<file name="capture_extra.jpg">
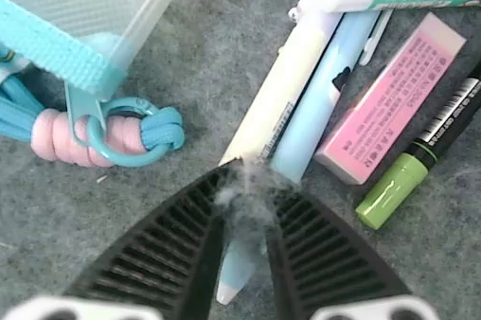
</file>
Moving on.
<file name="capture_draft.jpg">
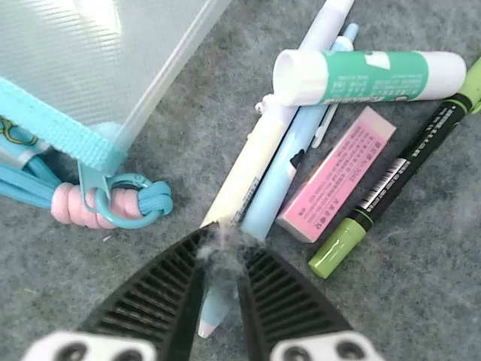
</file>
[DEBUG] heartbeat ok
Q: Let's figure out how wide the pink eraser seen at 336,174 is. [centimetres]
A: About 1.6 centimeters
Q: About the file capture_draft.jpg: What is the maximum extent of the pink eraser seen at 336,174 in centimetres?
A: About 6.0 centimeters
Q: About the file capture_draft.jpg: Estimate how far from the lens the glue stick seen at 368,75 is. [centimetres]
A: About 12.8 centimeters
